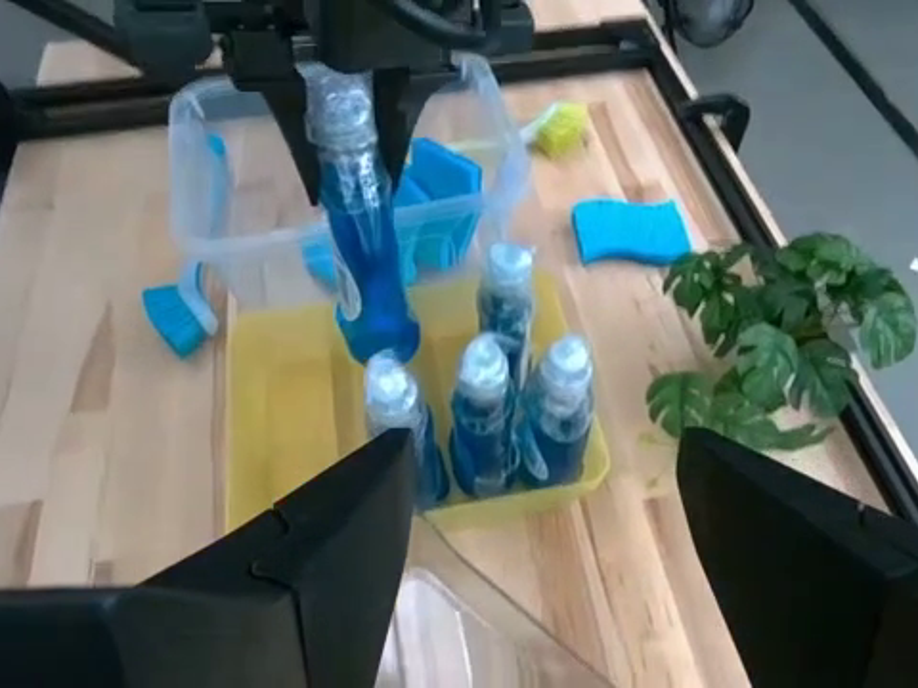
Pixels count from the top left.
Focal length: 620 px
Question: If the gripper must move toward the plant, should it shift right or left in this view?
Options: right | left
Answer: right

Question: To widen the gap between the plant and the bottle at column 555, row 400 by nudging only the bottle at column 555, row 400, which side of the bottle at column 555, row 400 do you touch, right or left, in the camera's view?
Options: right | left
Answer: right

